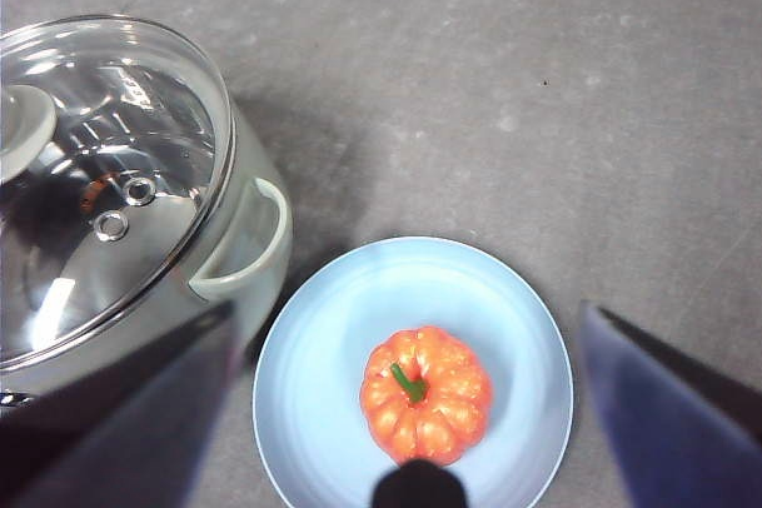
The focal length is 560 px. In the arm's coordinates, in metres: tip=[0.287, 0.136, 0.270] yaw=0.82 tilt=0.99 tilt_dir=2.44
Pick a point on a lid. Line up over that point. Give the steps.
Lid: at (113, 182)
Where the gripper would land: (435, 493)
Offset right in the image ≈ -0.239 m
Offset up in the image ≈ 0.205 m
Image right, in the arm's axes = (cos(yaw), sin(yaw)) = (cos(0.82), sin(0.82)) = (0.682, 0.731)
Image up, in the arm's axes = (-sin(yaw), cos(yaw)) = (-0.731, 0.682)
Move = offset right × image right + offset up × image up = -0.239 × (0.682, 0.731) + 0.205 × (-0.731, 0.682) = (-0.313, -0.035) m
Goal = tip + move = (0.287, 0.136) + (-0.313, -0.035) = (-0.026, 0.101) m
Distance to move = √((-0.313)² + (-0.035)²) = 0.315 m
Lined up to begin with (within 0.02 m)? 0.315 ≥ 0.02, so no
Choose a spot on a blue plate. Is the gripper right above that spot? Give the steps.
Blue plate: at (391, 285)
Where the gripper would land: (435, 493)
Offset right in the image ≈ -0.029 m
Offset up in the image ≈ 0.133 m
Image right, in the arm's axes = (cos(yaw), sin(yaw)) = (cos(0.82), sin(0.82)) = (0.682, 0.731)
Image up, in the arm's axes = (-sin(yaw), cos(yaw)) = (-0.731, 0.682)
Move = offset right × image right + offset up × image up = -0.029 × (0.682, 0.731) + 0.133 × (-0.731, 0.682) = (-0.117, 0.070) m
Goal = tip + move = (0.287, 0.136) + (-0.117, 0.070) = (0.170, 0.206) m
Distance to move = √((-0.117)² + 0.070²) = 0.136 m
Lined up (within 0.02 m)? 0.136 ≥ 0.02, so no
